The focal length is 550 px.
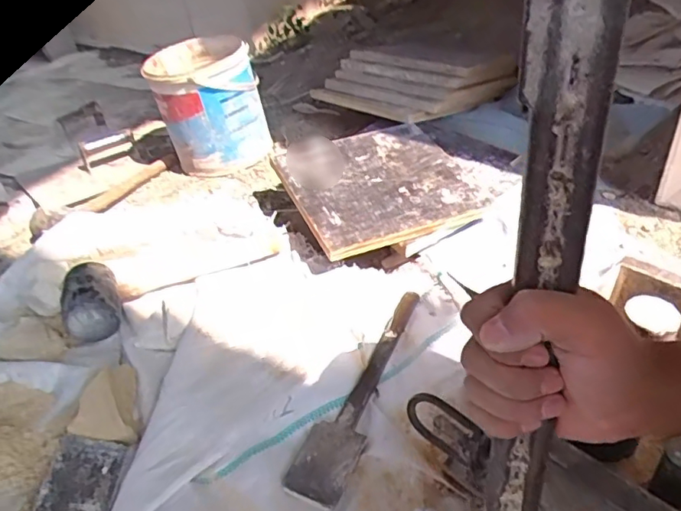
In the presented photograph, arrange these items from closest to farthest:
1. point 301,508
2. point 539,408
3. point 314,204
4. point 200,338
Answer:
1. point 539,408
2. point 301,508
3. point 200,338
4. point 314,204

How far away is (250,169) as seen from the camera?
942 millimetres

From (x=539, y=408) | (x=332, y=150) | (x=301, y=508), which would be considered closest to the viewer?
(x=539, y=408)

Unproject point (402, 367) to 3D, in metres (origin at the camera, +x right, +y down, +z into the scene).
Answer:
(0.069, 0.126, 0.614)

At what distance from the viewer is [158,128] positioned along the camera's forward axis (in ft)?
3.45

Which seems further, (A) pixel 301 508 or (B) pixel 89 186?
(B) pixel 89 186

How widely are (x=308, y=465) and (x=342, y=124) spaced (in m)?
0.65

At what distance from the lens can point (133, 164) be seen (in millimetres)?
960

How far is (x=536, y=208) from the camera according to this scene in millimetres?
247

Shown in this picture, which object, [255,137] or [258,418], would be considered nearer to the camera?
[258,418]

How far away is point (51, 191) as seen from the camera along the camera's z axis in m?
0.89

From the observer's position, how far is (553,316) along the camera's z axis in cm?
25.1

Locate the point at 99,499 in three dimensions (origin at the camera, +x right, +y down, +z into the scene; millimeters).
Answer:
(-221, 223, 503)

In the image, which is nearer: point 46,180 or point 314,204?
point 314,204

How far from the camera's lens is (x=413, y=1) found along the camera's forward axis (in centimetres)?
169.6

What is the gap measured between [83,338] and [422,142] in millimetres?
552

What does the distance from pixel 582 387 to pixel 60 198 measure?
85.1 centimetres

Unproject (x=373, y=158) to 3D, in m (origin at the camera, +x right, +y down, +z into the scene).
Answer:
(0.050, -0.144, 0.817)

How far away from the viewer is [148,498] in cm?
48.9

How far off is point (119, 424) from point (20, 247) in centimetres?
41.5

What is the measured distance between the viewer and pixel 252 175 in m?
0.93

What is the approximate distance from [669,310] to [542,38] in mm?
356

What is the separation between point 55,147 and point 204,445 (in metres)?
0.73
